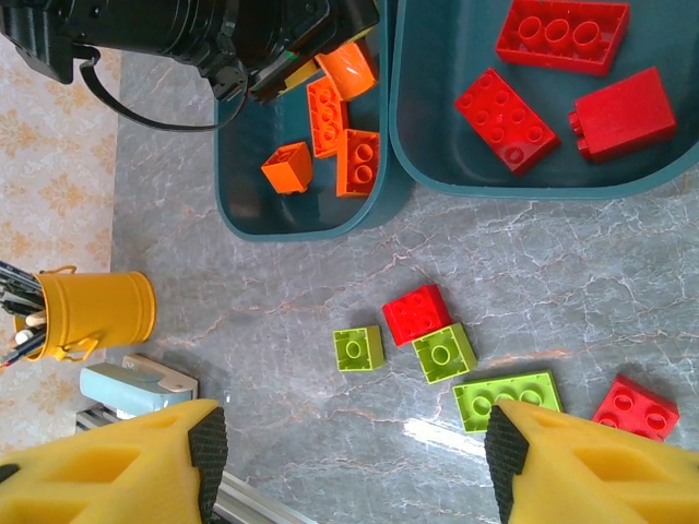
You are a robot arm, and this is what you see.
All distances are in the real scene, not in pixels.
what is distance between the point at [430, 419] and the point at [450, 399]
2.4cm
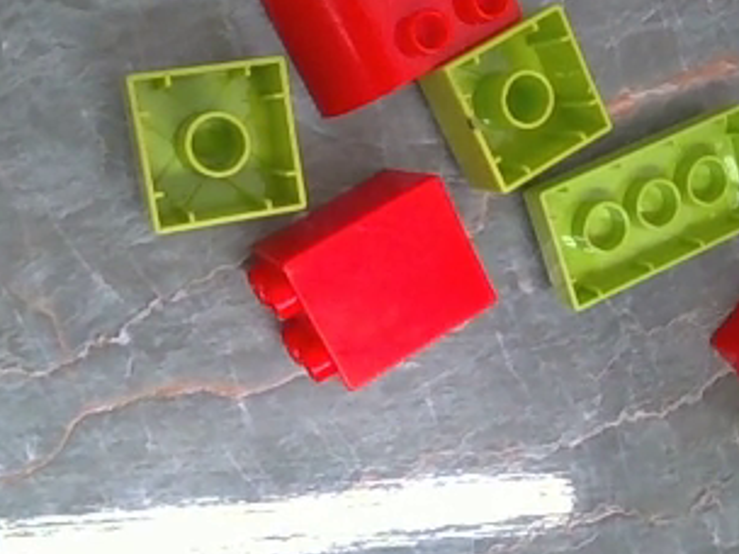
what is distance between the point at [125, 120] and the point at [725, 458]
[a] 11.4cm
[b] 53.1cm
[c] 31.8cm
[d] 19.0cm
d
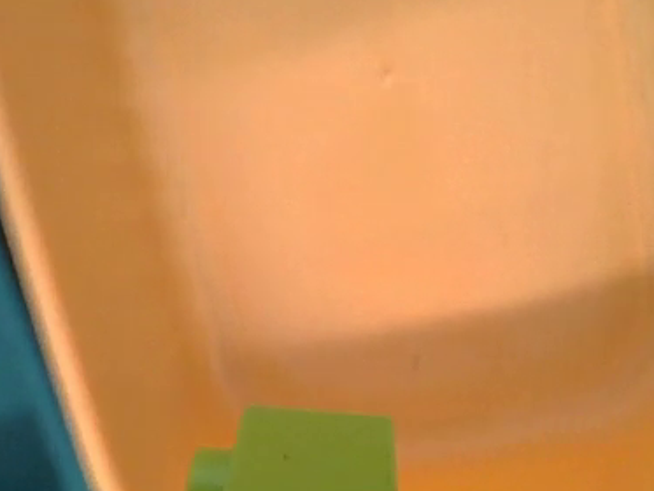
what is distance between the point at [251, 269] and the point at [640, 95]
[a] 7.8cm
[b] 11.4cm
b
